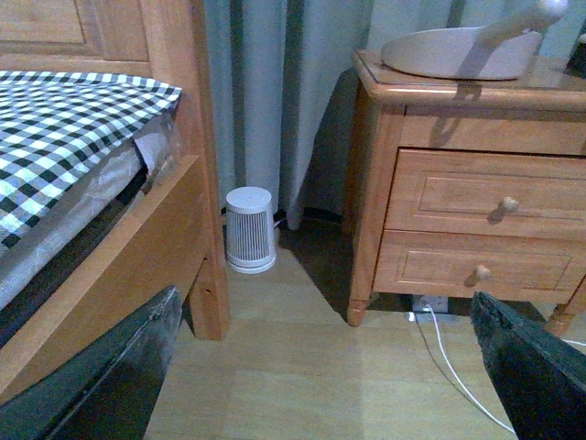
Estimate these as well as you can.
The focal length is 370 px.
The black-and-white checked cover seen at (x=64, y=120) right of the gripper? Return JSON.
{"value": false}
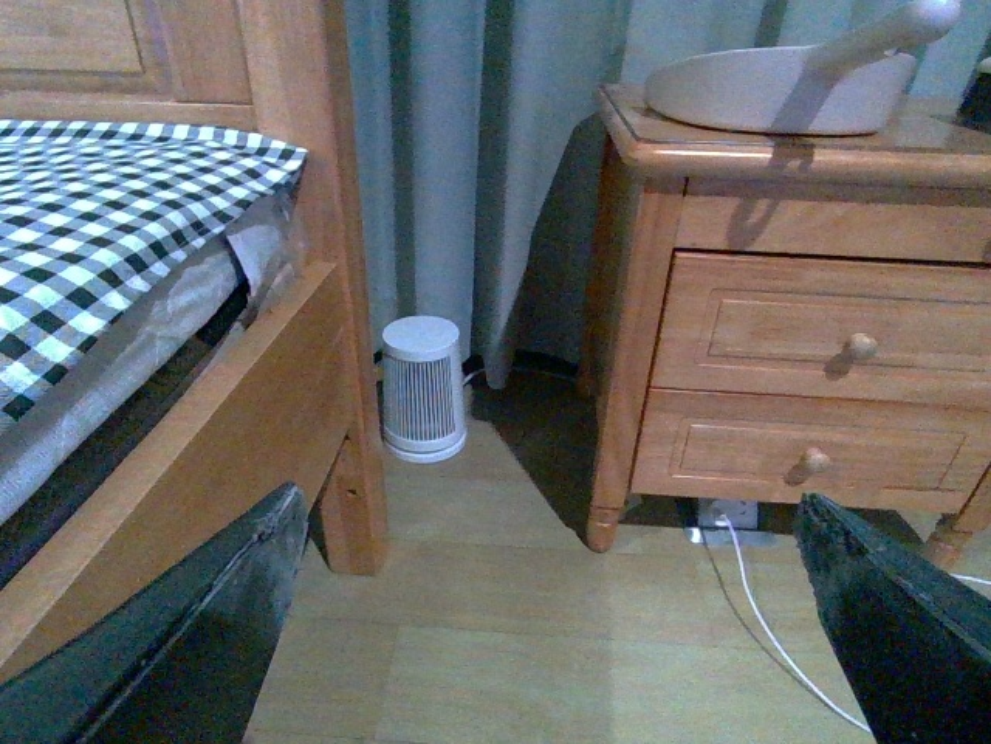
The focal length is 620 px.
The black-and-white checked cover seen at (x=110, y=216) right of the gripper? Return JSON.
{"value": false}
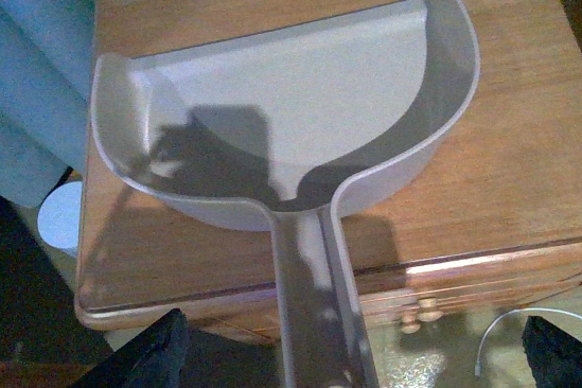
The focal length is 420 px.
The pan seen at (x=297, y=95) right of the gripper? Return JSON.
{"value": false}
